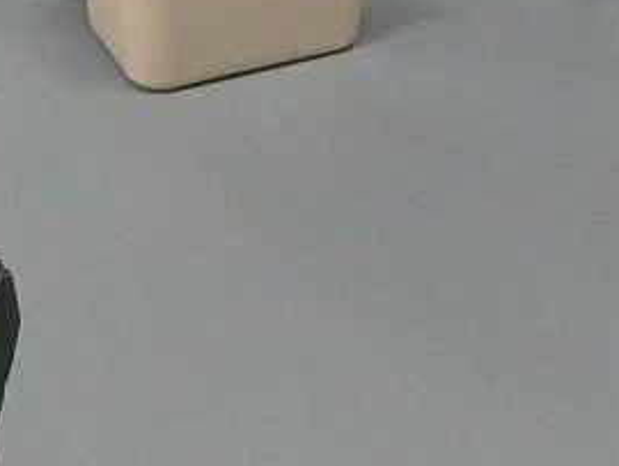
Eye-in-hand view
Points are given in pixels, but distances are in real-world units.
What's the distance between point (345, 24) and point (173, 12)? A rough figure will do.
Around 10 in.
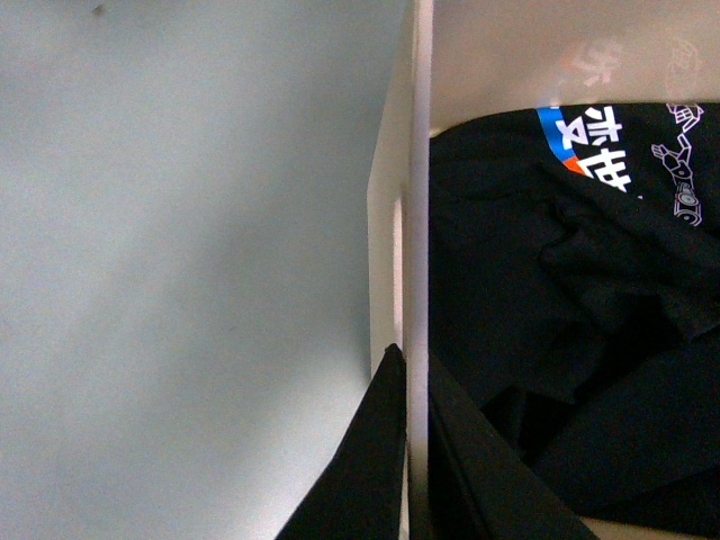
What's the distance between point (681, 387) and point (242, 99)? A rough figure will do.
Around 14 in.
